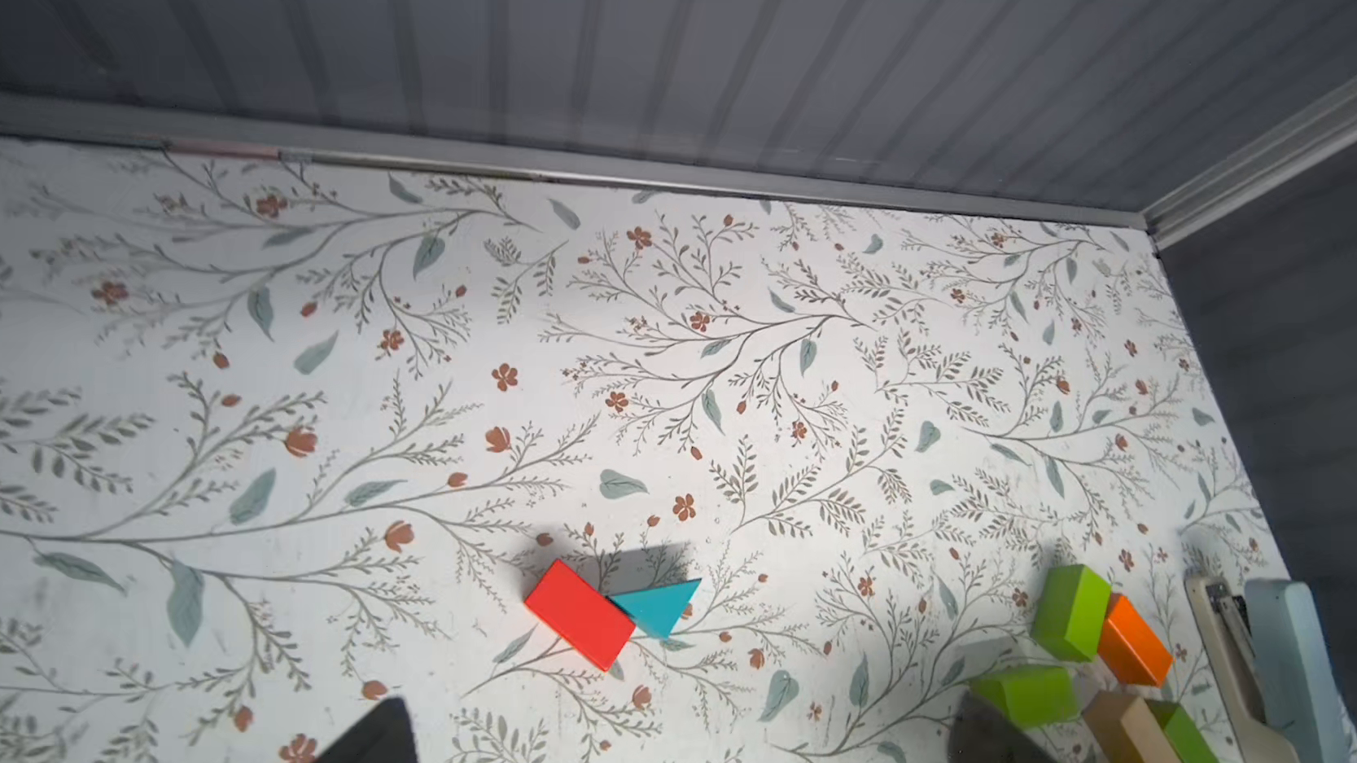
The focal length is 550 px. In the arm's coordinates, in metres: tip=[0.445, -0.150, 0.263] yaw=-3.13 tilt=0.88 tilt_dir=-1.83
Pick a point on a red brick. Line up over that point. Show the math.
Red brick: pixel (579, 616)
Where the gripper would land: (549, 667)
Error right in the picture ≈ 0.012 m
Error up in the picture ≈ 0.025 m
Picture right, in the arm's axes = (cos(yaw), sin(yaw)) = (cos(-3.13), sin(-3.13)) = (-1.000, -0.012)
Picture up, in the arm's axes = (-sin(yaw), cos(yaw)) = (0.012, -1.000)
Move = error right × picture right + error up × picture up = 0.012 × (-1.000, -0.012) + 0.025 × (0.012, -1.000) = (-0.012, -0.025) m
Goal = tip + move = (0.445, -0.150) + (-0.012, -0.025) = (0.433, -0.175) m
Length of the move = √((-0.012)² + (-0.025)²) = 0.028 m
Lined up before moving (within 0.02 m)? 0.028 ≥ 0.02, so no
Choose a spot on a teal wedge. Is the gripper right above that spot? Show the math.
Teal wedge: pixel (658, 606)
Where the gripper would land: (549, 667)
Error right in the picture ≈ 0.057 m
Error up in the picture ≈ 0.030 m
Picture right, in the arm's axes = (cos(yaw), sin(yaw)) = (cos(-3.13), sin(-3.13)) = (-1.000, -0.012)
Picture up, in the arm's axes = (-sin(yaw), cos(yaw)) = (0.012, -1.000)
Move = error right × picture right + error up × picture up = 0.057 × (-1.000, -0.012) + 0.030 × (0.012, -1.000) = (-0.057, -0.031) m
Goal = tip + move = (0.445, -0.150) + (-0.057, -0.031) = (0.388, -0.181) m
Length of the move = √((-0.057)² + (-0.031)²) = 0.065 m
Lined up (within 0.02 m)? 0.065 ≥ 0.02, so no
